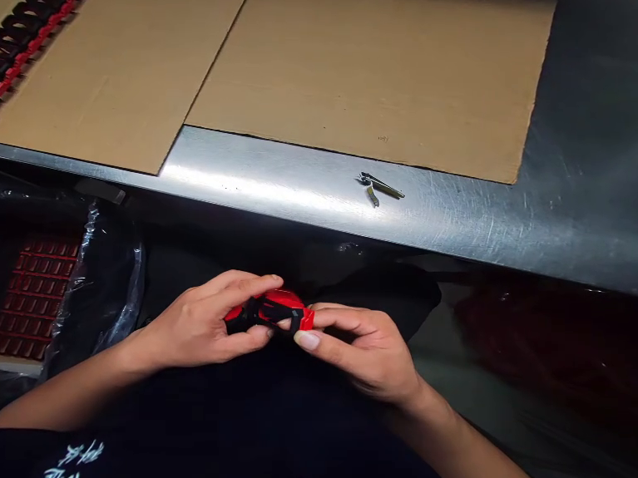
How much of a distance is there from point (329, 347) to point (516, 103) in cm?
44.7

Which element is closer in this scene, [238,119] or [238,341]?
[238,341]

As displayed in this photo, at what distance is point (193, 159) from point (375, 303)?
0.483m

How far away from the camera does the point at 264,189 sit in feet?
1.028

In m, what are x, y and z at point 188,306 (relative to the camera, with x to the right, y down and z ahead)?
(-0.106, 0.075, 0.198)

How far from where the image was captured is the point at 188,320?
0.633 feet

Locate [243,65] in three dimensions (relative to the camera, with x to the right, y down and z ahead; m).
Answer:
(-0.098, -0.307, 0.330)

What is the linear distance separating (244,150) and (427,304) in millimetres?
485

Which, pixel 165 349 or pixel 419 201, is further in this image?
pixel 419 201

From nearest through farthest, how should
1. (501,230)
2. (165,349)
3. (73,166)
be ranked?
(165,349)
(73,166)
(501,230)

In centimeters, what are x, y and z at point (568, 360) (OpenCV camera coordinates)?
(71.8, 49.2, 108.0)

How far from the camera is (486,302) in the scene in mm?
1191

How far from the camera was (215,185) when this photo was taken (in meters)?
0.299

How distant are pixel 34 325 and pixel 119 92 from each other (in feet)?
2.464

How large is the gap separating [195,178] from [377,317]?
0.270 metres

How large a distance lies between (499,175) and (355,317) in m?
0.297

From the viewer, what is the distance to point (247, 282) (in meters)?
0.216

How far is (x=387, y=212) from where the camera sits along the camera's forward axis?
1.131 ft

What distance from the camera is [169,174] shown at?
28.7cm

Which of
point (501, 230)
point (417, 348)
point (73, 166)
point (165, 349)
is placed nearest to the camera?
point (165, 349)

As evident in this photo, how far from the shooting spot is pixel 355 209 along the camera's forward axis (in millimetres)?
337

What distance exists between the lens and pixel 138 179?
276 millimetres

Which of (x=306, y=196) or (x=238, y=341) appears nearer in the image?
(x=238, y=341)
